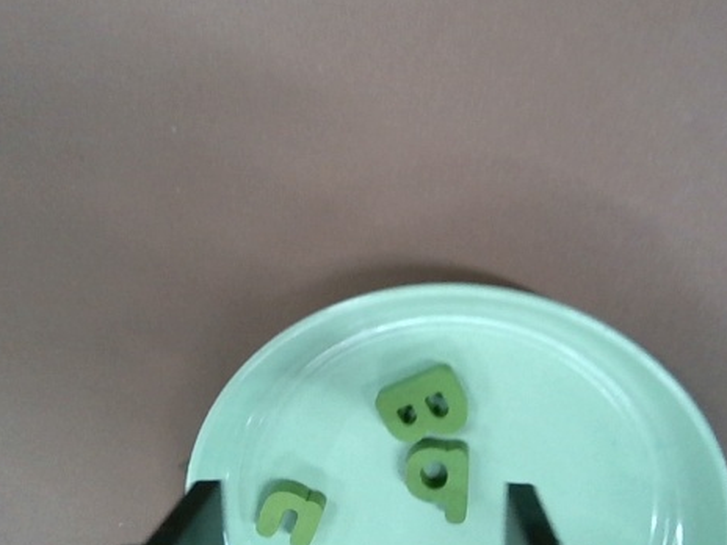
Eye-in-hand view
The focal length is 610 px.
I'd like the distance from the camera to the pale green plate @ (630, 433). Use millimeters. It's roughly 213 millimeters from the lens.
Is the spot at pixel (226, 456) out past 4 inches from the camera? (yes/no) Yes
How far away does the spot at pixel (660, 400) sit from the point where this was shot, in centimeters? I'd estimate 19.7 centimeters.
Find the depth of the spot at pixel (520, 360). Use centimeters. The depth is 21.5 centimeters.
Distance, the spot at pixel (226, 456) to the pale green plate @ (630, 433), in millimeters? Close to 150 millimeters.
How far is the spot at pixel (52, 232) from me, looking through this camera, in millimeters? I'd say 239 millimeters.
